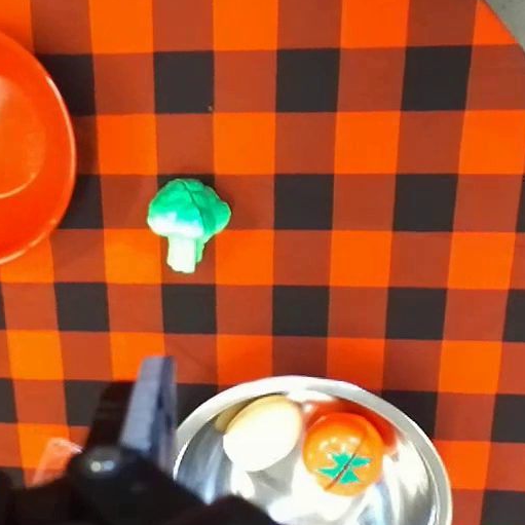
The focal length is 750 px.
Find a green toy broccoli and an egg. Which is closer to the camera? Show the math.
Green toy broccoli: at (187, 209), depth: about 47.8 cm
Egg: at (264, 429), depth: about 54.0 cm
Comparison: 47.8 < 54.0
Answer: green toy broccoli
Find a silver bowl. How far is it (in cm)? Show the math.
Position in the image: (397, 517)
Edges: (198, 407), (451, 517)
Span in the image = sqrt((451 - 198)^2 + (517 - 407)^2) = 276 px
Actual span: about 18.3 cm
Distance = focal length * actual span / span in the image = 750 * 18.3 / 276 = 49.7 cm
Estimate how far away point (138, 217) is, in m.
0.54
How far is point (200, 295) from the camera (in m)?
0.55
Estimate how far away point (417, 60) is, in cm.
47.7
